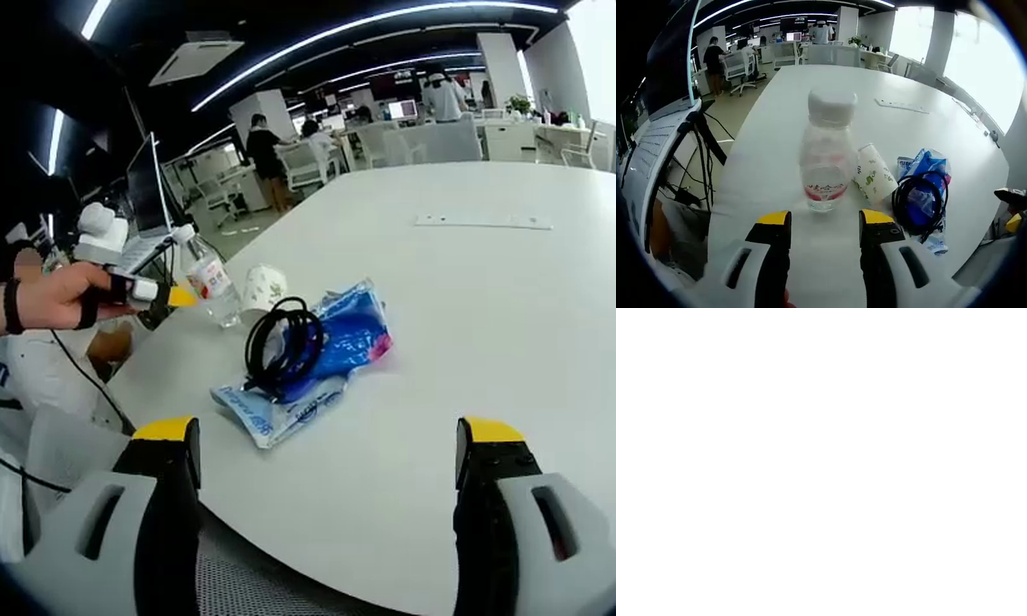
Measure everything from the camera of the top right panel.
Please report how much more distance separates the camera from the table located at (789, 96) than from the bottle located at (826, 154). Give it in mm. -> My estimate is 345 mm.
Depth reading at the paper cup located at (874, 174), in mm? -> 181 mm.
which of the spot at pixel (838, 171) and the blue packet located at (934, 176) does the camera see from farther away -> The blue packet located at (934, 176), it's more distant.
